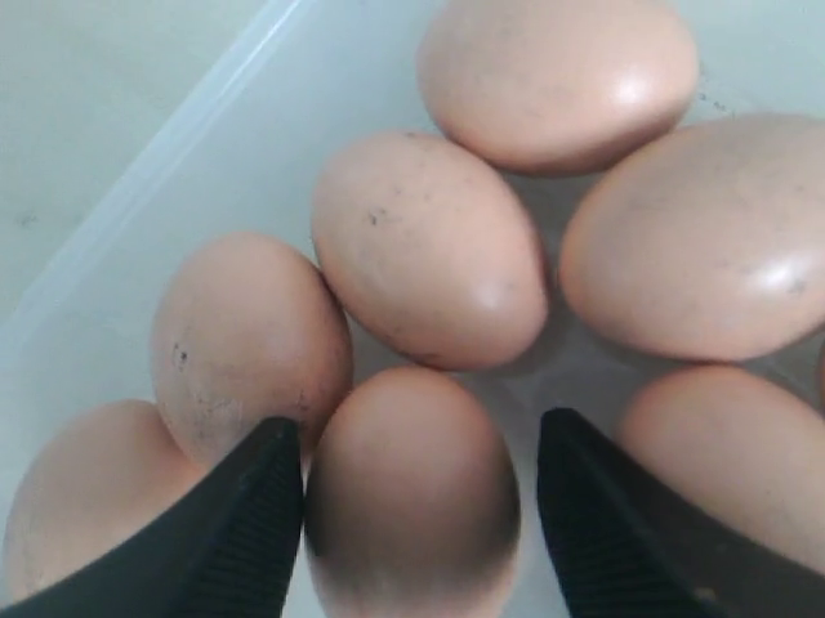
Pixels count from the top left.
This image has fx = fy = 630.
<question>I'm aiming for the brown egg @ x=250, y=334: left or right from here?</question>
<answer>Left.</answer>
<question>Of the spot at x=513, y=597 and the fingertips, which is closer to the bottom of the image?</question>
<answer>The spot at x=513, y=597.</answer>
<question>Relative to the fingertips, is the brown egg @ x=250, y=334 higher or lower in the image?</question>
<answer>Higher.</answer>
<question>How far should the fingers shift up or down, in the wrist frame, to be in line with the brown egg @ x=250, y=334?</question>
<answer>Up 2 centimeters.</answer>
